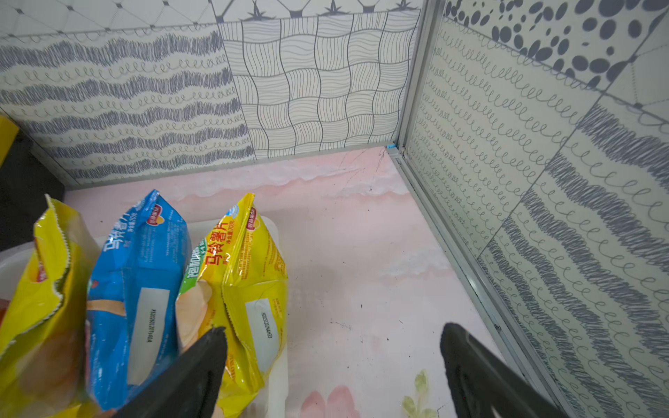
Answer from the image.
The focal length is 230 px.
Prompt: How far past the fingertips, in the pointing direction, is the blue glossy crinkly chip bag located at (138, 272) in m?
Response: 0.086 meters

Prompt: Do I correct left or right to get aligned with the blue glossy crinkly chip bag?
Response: left

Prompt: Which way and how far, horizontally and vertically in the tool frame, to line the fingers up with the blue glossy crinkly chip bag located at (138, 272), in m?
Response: left by 0.161 meters, down by 0.045 meters

